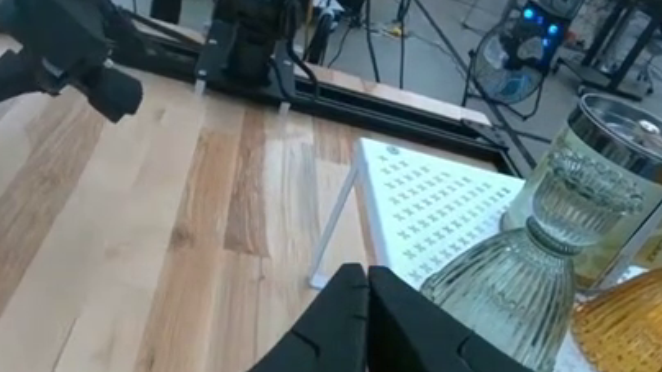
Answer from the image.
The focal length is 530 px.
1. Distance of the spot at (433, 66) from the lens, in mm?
3768mm.
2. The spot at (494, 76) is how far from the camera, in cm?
367.2cm.
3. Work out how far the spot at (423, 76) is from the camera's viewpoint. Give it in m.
3.546m.
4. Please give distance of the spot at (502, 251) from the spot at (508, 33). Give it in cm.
377.6cm.
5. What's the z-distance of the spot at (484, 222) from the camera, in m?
0.337m.
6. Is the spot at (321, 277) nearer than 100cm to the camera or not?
Yes.
